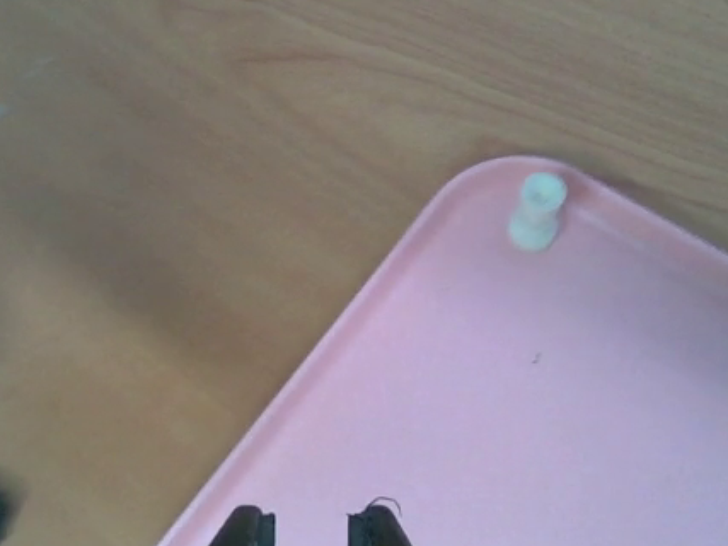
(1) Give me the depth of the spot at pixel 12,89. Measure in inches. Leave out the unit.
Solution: 11.9
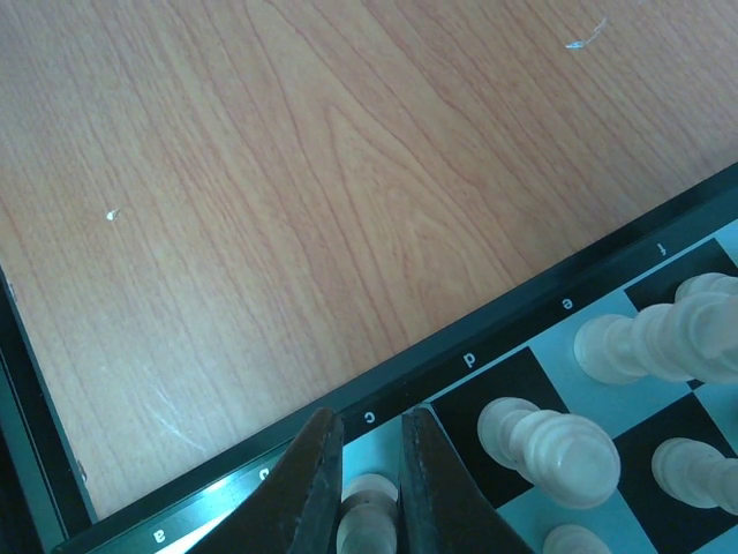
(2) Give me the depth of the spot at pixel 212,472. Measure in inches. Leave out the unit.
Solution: 4.8
